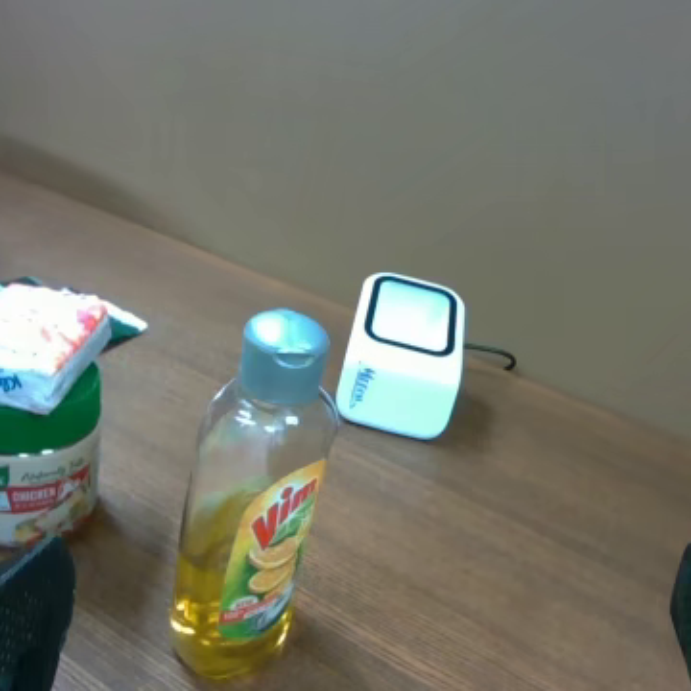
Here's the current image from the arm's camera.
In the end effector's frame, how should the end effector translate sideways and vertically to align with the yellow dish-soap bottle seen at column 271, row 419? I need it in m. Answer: 0.038m left, 0.048m down
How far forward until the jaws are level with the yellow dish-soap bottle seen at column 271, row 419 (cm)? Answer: Approx. 12.2cm
